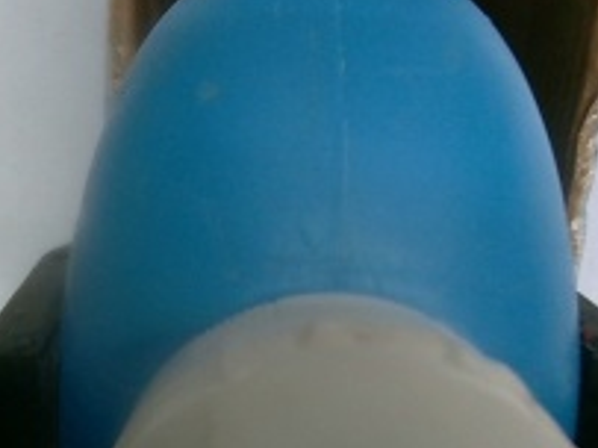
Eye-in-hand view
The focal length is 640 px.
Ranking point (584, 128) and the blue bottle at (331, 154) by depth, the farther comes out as point (584, 128).
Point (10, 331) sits 0.086 metres from the camera.
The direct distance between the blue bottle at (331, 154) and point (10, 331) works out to 0.051 metres.
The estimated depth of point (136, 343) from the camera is 0.078 metres.
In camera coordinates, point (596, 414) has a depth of 0.093 metres.
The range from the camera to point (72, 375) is 0.083 metres.
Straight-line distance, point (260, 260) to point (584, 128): 0.091 metres.
